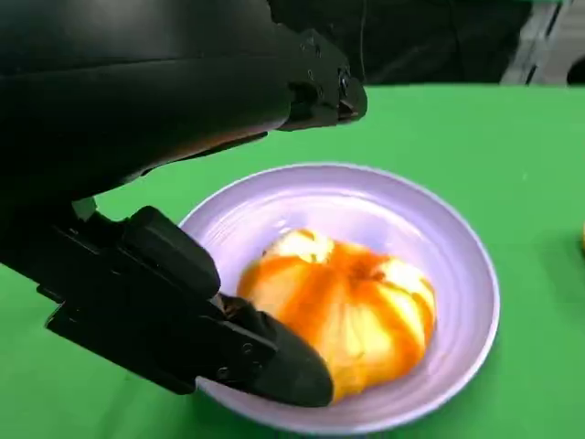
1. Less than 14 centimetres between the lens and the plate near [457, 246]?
no
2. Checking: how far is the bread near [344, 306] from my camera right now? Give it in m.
roughly 0.166 metres
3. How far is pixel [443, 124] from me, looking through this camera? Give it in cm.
roughly 39.6 centimetres
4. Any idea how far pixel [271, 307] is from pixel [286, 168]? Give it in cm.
roughly 14.0 centimetres
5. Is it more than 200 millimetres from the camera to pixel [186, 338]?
no
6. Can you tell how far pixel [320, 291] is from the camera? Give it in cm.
roughly 17.1 centimetres
